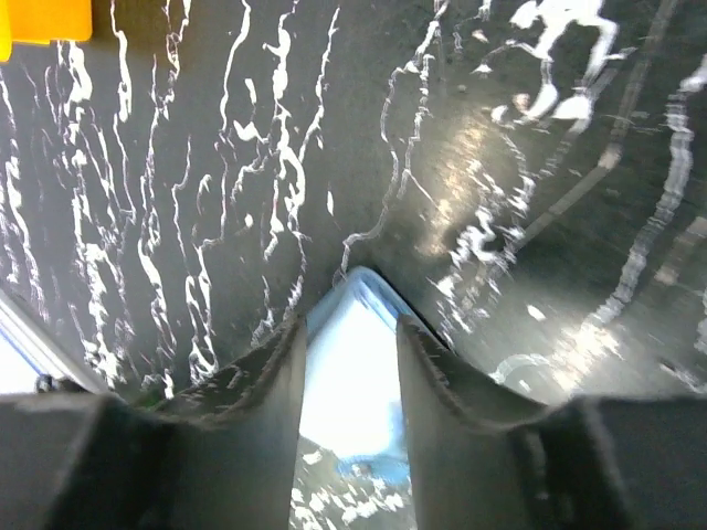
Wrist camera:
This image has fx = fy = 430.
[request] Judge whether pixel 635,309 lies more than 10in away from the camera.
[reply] no
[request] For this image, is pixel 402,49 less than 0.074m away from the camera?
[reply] no
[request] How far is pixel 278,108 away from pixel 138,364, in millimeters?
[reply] approx 282mm
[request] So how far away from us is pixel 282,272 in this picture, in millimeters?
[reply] Pixel 282,272 sits about 239mm away.
